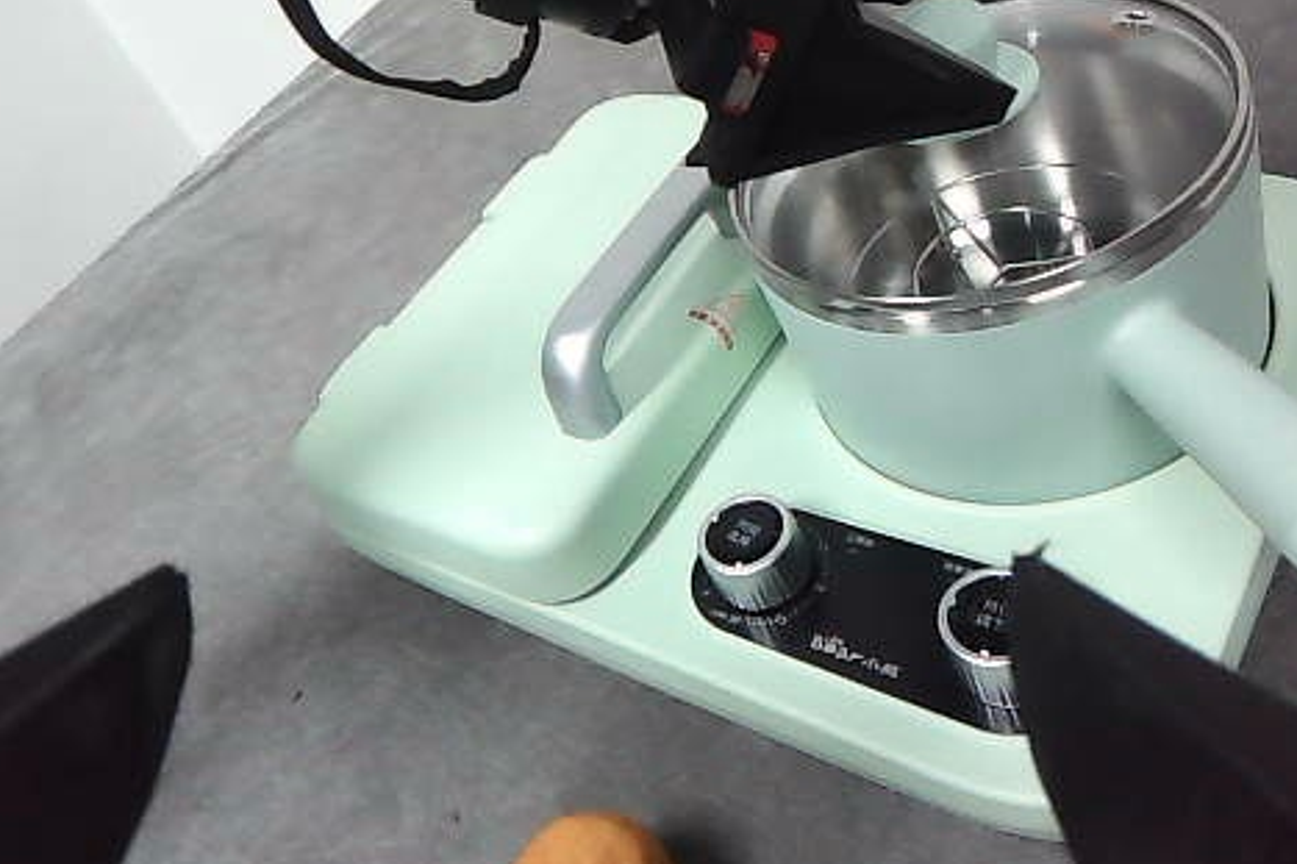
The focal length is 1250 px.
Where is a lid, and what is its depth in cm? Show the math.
Position in the image: (978, 229)
Endpoints: (828, 319), (1206, 19)
Size in pixels = sqrt((1206 - 828)^2 + (319 - 19)^2) = 483 px
True size: about 15.0 cm
Depth = focal length * true size / size in pixels = 1250 * 15.0 / 483 = 38.8 cm
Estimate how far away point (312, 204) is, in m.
0.881
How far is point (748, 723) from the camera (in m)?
0.402
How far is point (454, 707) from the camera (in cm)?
50.2
